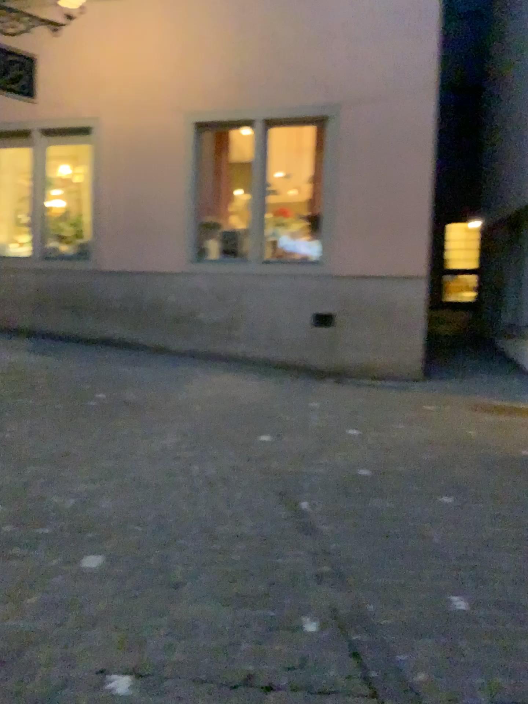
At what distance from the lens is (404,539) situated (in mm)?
2967

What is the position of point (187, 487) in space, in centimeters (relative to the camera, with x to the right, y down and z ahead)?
(-45, 84, 347)

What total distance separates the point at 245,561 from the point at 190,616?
0.50 meters

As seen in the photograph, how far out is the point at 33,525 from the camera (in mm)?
2832

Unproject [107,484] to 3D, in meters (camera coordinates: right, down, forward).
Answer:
(-0.90, 0.81, 3.39)

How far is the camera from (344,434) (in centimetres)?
477

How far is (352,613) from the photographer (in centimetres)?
231

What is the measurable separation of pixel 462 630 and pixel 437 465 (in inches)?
77.0

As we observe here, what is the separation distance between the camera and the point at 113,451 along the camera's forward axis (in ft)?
13.0

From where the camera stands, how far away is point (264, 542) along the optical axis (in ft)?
9.42

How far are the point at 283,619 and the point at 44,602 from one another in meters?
0.91

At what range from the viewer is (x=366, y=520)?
3178mm

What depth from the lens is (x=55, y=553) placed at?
2592 millimetres

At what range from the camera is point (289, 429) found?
16.0 feet

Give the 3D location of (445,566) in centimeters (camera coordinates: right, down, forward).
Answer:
(84, 102, 270)

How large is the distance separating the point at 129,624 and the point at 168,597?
0.72 feet
